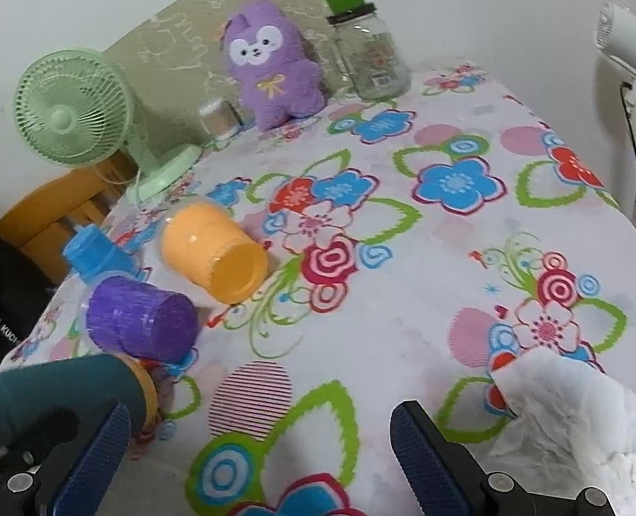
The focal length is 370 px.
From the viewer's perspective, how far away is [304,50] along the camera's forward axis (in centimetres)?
56.3

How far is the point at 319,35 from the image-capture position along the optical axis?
570 mm

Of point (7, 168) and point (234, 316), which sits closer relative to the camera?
point (234, 316)

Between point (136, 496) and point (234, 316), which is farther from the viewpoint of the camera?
point (234, 316)

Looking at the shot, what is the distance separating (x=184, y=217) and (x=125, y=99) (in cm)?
34.8

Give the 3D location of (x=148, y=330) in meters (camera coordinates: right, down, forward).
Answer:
(-0.117, 0.049, 0.235)

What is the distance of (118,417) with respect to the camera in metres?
0.091

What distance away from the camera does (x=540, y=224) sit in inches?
9.08

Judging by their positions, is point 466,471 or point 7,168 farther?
point 7,168

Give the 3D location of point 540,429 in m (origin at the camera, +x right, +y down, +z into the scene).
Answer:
(0.106, 0.073, 0.135)

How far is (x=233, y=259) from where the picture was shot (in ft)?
0.878

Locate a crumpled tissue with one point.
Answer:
(582, 422)

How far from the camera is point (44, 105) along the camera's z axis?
0.433m

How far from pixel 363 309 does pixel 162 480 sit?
17.1 cm

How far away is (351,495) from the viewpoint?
0.495 ft

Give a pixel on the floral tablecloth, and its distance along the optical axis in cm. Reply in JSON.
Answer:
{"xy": [414, 278], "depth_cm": 24.1}

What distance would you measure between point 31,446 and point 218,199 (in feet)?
1.242

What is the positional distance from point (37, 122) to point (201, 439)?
0.571 m

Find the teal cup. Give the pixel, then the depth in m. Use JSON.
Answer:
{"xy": [63, 395], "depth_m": 0.157}

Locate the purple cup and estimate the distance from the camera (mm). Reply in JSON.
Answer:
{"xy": [141, 319], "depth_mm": 238}

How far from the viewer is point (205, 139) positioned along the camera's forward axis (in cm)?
71.5
